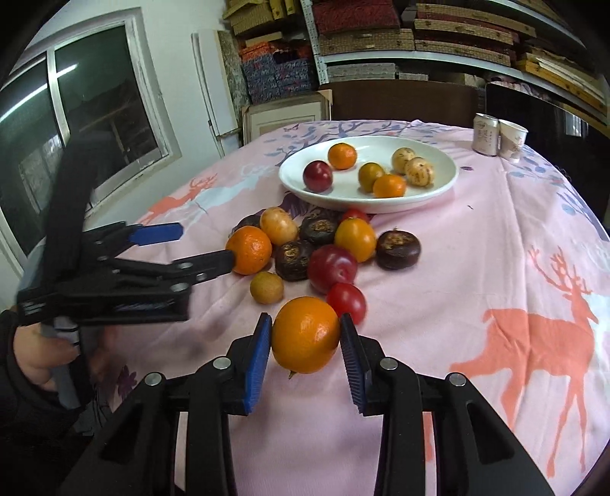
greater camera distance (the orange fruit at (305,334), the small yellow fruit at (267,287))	the small yellow fruit
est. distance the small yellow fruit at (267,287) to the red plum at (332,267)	5.3 centimetres
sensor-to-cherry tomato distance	15.0 centimetres
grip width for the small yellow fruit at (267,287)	2.8 centimetres
